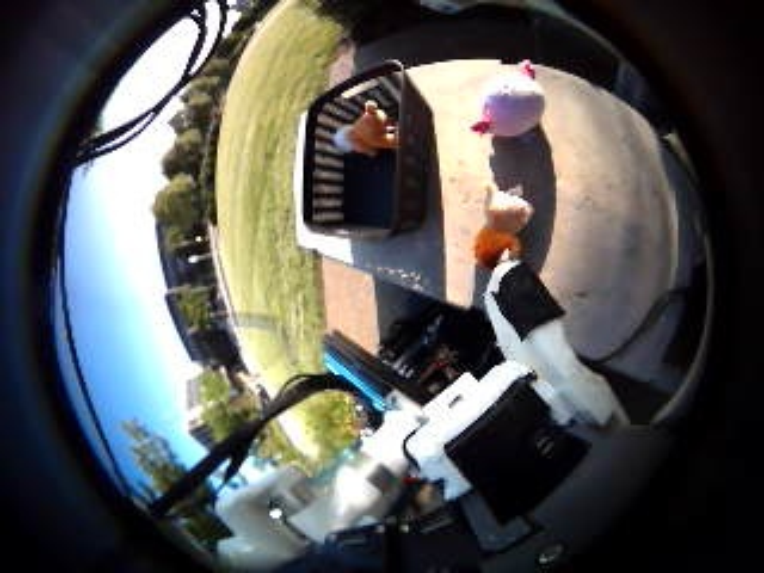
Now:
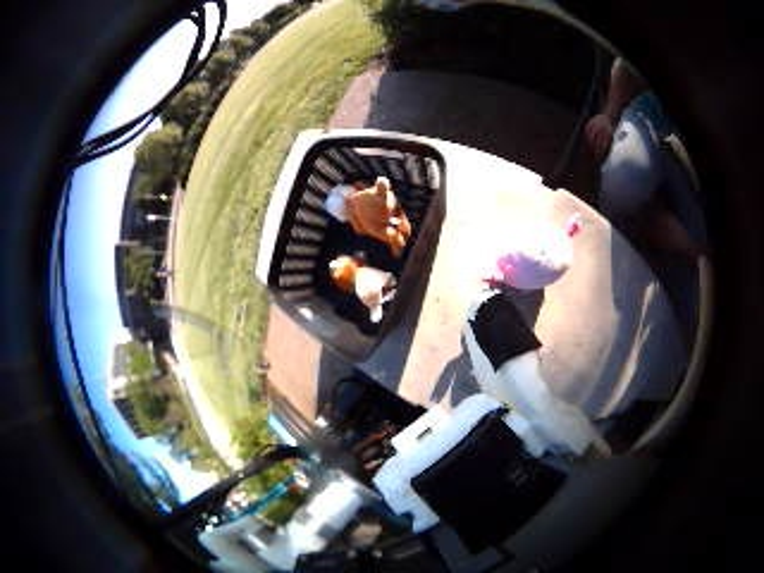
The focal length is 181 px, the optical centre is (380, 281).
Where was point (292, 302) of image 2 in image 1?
[327, 229]
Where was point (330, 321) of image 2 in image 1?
[364, 229]
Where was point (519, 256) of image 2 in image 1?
[491, 98]
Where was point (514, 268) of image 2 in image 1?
[492, 109]
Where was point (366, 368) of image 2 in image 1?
[410, 279]
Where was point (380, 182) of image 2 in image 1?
[368, 105]
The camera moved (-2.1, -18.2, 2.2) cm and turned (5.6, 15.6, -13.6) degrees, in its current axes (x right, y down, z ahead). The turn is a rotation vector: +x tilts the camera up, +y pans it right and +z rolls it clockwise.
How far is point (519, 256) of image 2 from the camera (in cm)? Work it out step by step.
In image 1: (491, 98)
Lens distortion: too large to triangulate
Depth ≈ 21.1 cm
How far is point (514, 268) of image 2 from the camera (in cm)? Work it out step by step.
In image 1: (492, 109)
Lens distortion: too large to triangulate
Depth ≈ 22.0 cm
